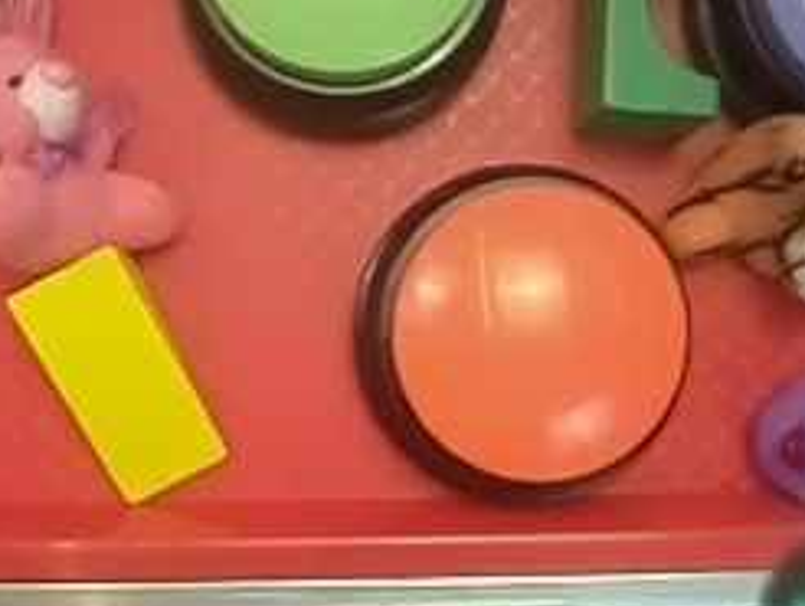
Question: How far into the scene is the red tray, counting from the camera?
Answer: Approx. 286 mm

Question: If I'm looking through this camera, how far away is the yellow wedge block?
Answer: Approx. 272 mm

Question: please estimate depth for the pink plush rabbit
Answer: Approx. 252 mm

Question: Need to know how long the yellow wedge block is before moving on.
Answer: Approx. 63 mm

